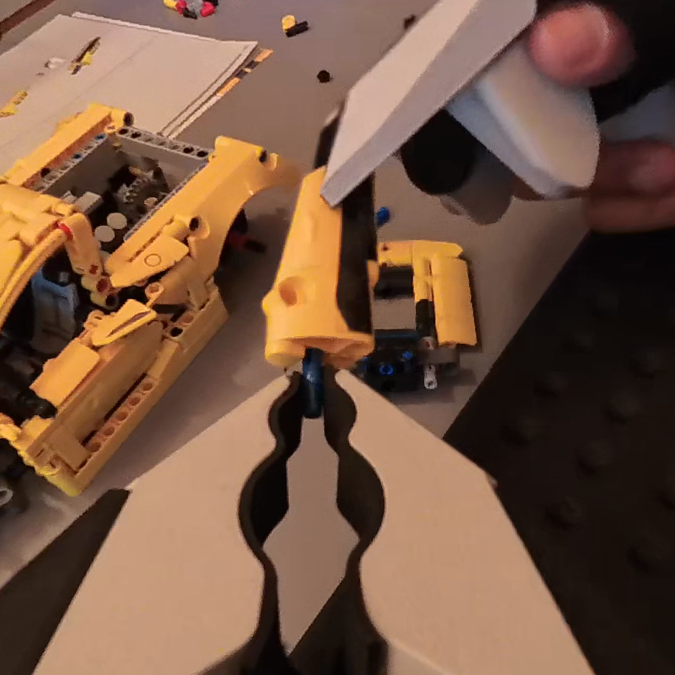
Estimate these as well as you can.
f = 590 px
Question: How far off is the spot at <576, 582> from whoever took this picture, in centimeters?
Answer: It's roughly 8 centimeters from the lens.

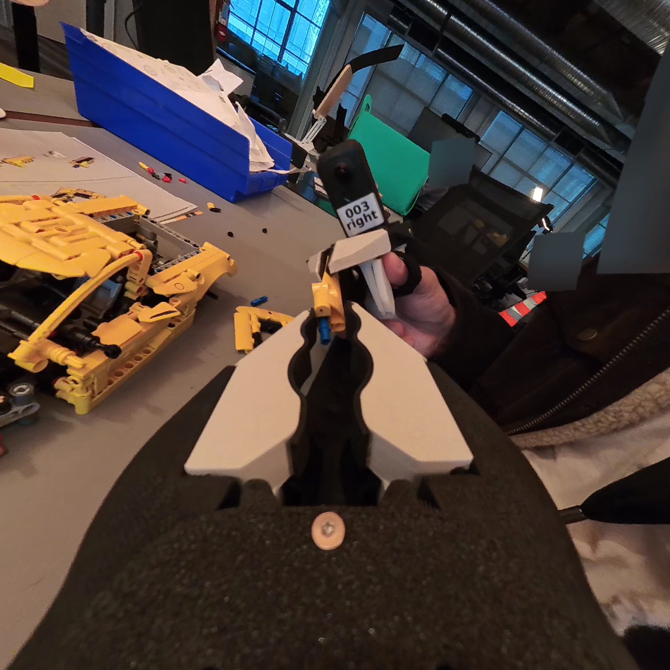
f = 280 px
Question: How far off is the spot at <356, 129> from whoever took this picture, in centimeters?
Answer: It's roughly 120 centimeters from the lens.

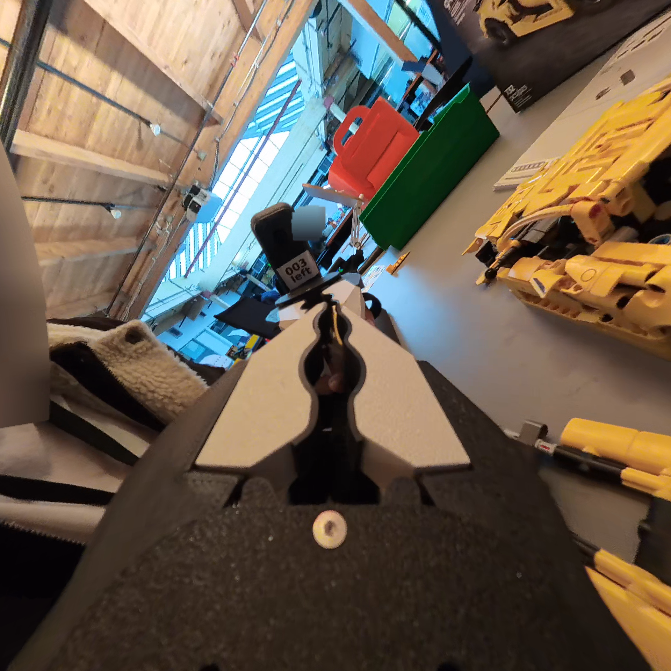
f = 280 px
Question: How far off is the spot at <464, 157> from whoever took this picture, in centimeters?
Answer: It's roughly 52 centimeters from the lens.

